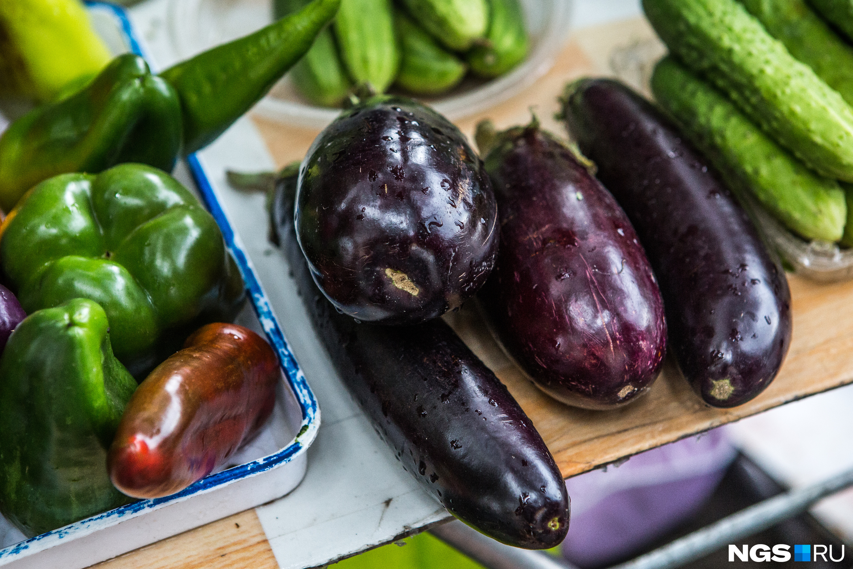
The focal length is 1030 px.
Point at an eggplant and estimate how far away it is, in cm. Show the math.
Location: (438, 412)
Endpoints: (272, 205), (559, 542)
Size in pixels = √((559 − 272)² + (542 − 205)²) = 443 px
Actual size ≈ 18.5 cm
Distance from the camera = focal length × actual size ÷ size in pixels = 1030 × 18.5 ÷ 443 = 43.0 cm
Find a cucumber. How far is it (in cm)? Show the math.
Location: (751, 155)
Endpoints: (655, 72), (841, 235)
Size in pixels = √((841 − 655)² + (235 − 72)²) = 247 px
Actual size ≈ 12.9 cm
Distance from the camera = focal length × actual size ÷ size in pixels = 1030 × 12.9 ÷ 247 = 53.8 cm
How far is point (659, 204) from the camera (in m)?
0.508
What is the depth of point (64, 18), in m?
0.572
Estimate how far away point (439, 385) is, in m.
0.434
